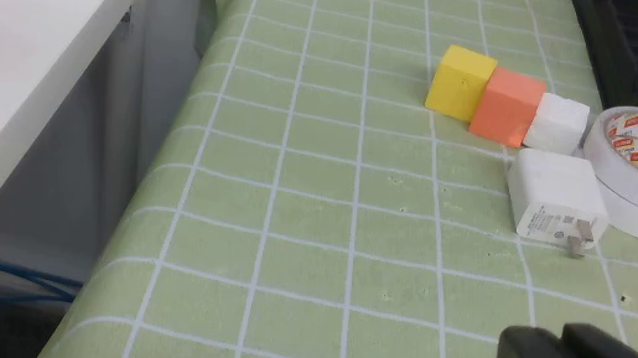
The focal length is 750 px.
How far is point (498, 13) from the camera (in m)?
0.669
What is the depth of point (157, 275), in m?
0.365
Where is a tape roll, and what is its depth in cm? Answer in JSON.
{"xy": [632, 185], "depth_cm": 44.2}
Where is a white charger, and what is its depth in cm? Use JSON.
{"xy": [555, 193], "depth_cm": 42.6}
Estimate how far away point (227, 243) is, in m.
0.390
